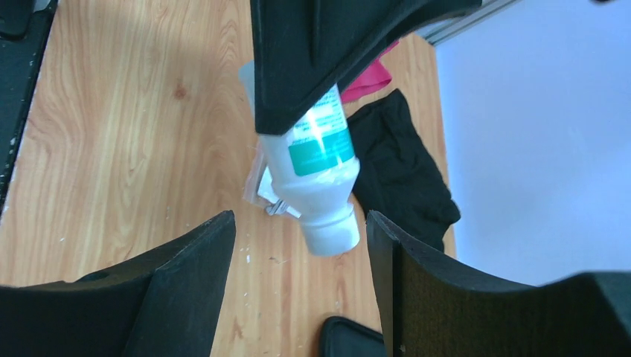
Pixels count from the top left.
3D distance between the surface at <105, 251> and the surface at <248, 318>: 6.3 inches
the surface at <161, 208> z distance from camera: 12.3 inches
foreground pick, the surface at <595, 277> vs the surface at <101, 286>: the surface at <595, 277>
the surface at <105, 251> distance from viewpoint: 10.9 inches
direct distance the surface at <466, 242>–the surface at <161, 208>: 24.1 inches
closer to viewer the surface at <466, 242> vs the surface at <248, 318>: the surface at <248, 318>
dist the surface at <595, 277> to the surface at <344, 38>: 4.3 inches
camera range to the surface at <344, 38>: 4.7 inches
